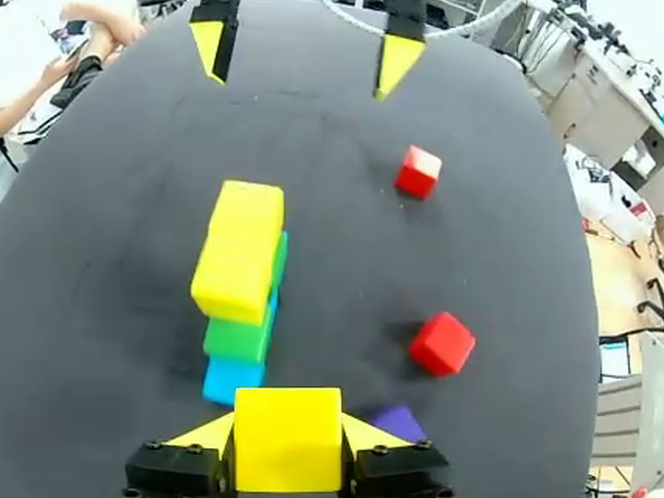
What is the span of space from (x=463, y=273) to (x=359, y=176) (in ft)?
0.407

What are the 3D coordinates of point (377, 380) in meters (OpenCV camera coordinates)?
(0.033, 0.089, 0.209)

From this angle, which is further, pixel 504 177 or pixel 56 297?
pixel 504 177

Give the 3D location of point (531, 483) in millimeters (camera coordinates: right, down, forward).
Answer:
(178, 182, 182)

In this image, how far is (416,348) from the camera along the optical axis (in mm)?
209

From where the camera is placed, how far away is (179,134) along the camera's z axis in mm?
291

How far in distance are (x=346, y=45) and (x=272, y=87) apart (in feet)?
0.545

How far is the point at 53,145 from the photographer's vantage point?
10.68 inches

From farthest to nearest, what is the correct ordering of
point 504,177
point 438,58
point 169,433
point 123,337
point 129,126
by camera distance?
point 438,58, point 504,177, point 129,126, point 123,337, point 169,433

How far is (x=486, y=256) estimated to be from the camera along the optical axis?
0.274 meters

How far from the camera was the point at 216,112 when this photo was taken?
1.020 feet

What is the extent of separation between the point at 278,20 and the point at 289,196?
386 millimetres

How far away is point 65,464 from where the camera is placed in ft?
0.447

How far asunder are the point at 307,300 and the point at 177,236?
0.376 ft

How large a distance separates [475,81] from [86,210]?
0.542m

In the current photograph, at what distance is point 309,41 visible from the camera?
41.2 cm

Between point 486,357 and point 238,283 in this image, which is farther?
point 486,357

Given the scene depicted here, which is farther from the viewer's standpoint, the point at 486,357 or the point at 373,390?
the point at 486,357

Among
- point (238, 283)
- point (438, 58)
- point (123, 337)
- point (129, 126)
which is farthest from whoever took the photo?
point (438, 58)

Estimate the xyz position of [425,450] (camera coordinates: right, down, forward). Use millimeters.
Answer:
(26, 51, 71)

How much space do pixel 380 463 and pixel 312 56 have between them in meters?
0.450

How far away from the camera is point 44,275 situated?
201 mm

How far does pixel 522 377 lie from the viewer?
8.87 inches
